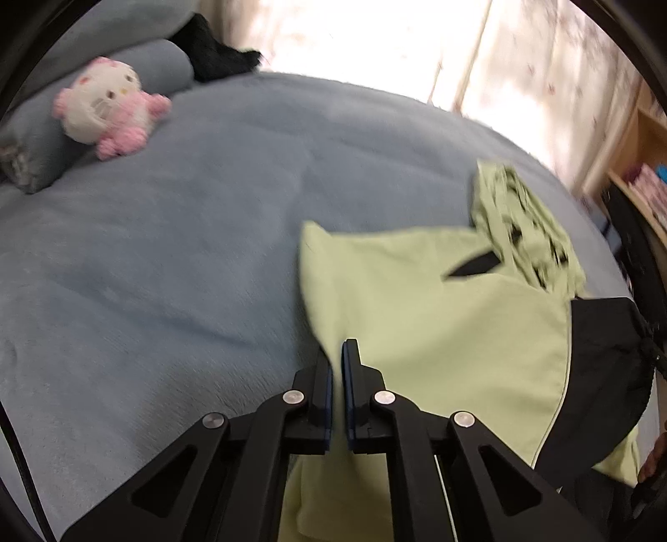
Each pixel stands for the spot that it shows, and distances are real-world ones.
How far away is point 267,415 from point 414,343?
0.120m

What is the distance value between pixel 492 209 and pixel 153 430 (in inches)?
15.65

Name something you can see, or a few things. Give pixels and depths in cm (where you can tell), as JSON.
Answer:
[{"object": "blue-grey bed cover", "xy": [167, 272], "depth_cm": 17.3}, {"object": "pink-and-white plush cat", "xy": [108, 108]}, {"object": "dark garment", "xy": [216, 58]}, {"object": "jacket", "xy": [438, 325], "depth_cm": 17.4}]

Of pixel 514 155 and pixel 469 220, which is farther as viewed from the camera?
pixel 514 155

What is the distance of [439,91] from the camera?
2.610 feet

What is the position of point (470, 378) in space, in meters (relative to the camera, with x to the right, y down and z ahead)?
(0.098, 0.067, 0.152)

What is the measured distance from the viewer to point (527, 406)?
0.145 metres

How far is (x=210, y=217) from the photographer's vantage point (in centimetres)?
21.9

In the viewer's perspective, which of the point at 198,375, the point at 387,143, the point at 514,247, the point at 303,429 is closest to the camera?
the point at 303,429

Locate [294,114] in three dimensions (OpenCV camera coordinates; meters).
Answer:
(-0.072, -0.322, 0.412)

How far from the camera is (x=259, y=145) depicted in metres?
0.319

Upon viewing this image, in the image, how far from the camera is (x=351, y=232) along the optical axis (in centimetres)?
23.8

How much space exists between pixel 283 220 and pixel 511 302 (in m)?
0.230

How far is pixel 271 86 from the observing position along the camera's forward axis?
0.542m

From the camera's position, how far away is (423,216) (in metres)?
0.278

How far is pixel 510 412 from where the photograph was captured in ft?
0.462

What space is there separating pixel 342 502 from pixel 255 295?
14.5 centimetres

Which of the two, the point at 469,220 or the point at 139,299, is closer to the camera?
the point at 139,299
